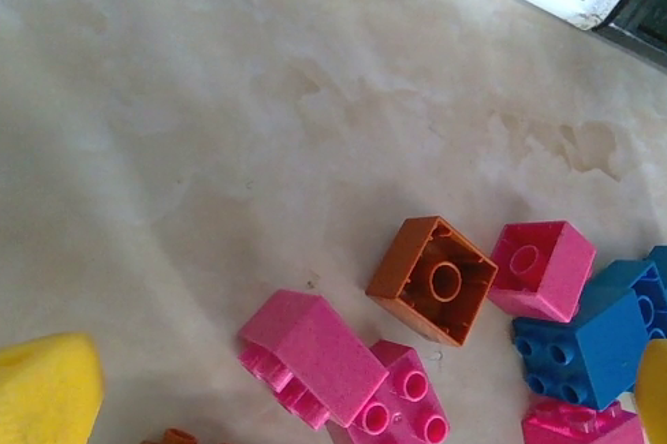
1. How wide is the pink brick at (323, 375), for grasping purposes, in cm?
2.6 centimeters
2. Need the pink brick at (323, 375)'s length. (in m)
0.041 meters
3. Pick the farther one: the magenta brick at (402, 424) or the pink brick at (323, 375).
The magenta brick
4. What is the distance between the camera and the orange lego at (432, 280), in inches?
7.3 inches
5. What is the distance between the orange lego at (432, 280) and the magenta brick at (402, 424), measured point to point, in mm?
46 millimeters
